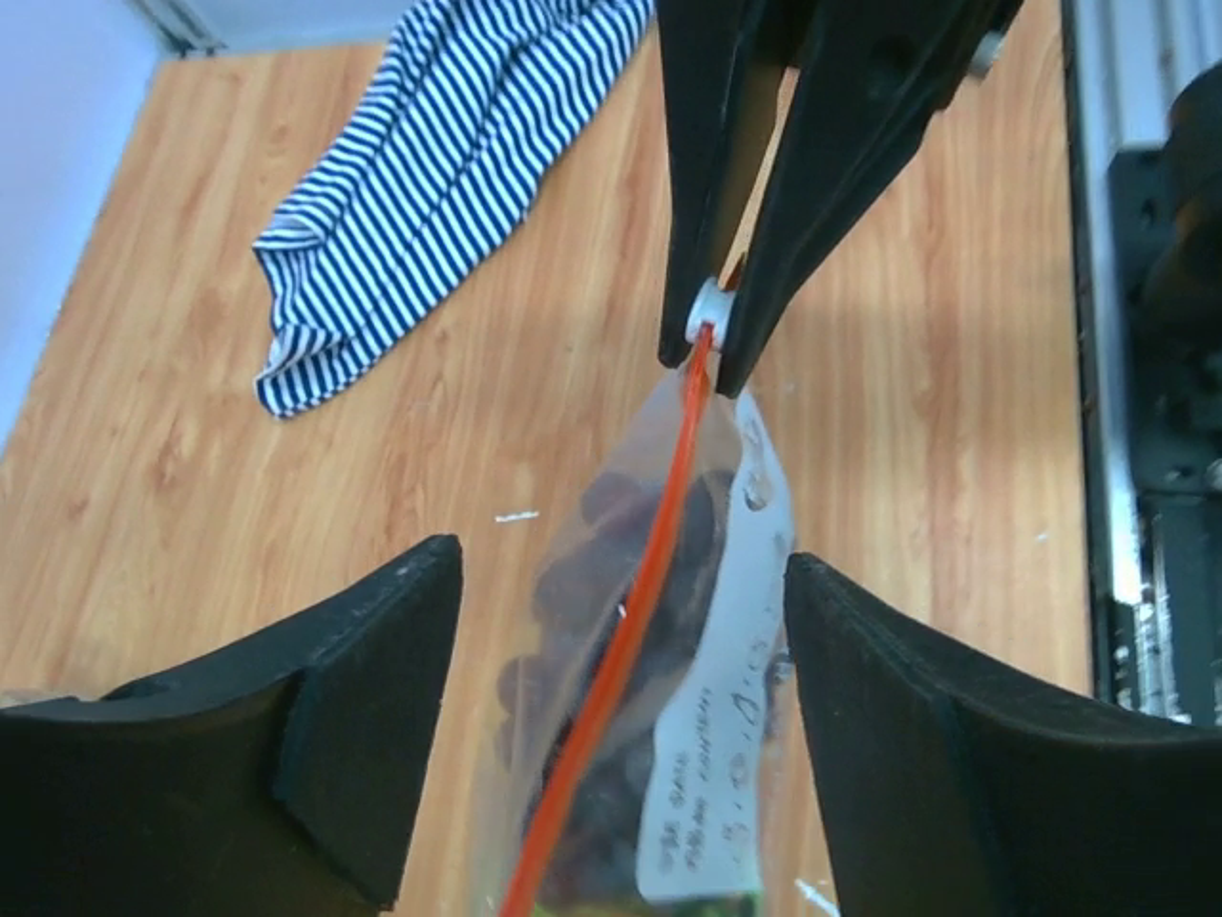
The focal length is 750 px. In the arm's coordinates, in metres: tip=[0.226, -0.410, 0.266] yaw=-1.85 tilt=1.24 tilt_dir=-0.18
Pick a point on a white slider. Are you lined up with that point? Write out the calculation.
White slider: pixel (709, 302)
Where the gripper would land, going straight down: (642, 578)
Offset right in the image: about 0.019 m
Offset up in the image: about 0.056 m
Image right, in the arm's axes = (cos(yaw), sin(yaw)) = (cos(-1.85), sin(-1.85)) = (-0.276, -0.961)
Image up, in the arm's axes = (-sin(yaw), cos(yaw)) = (0.961, -0.276)
Move = offset right * image right + offset up * image up = 0.019 * (-0.276, -0.961) + 0.056 * (0.961, -0.276) = (0.049, -0.034) m
Target = tip + move = (0.226, -0.410) + (0.049, -0.034) = (0.275, -0.444) m
Length of the move = sqrt(0.049^2 + (-0.034)^2) = 0.060 m
Lined up (within 0.02 m)? 0.060 >= 0.02, so no
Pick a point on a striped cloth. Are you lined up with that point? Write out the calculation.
Striped cloth: pixel (440, 172)
Where the gripper would land, going straight down: (642, 578)
Offset right in the image: about -0.195 m
Offset up in the image: about 0.323 m
Image right, in the arm's axes = (cos(yaw), sin(yaw)) = (cos(-1.85), sin(-1.85)) = (-0.276, -0.961)
Image up, in the arm's axes = (-sin(yaw), cos(yaw)) = (0.961, -0.276)
Move = offset right * image right + offset up * image up = -0.195 * (-0.276, -0.961) + 0.323 * (0.961, -0.276) = (0.364, 0.098) m
Target = tip + move = (0.226, -0.410) + (0.364, 0.098) = (0.590, -0.312) m
Length of the move = sqrt(0.364^2 + 0.098^2) = 0.377 m
Lined up (within 0.02 m)? 0.377 >= 0.02, so no
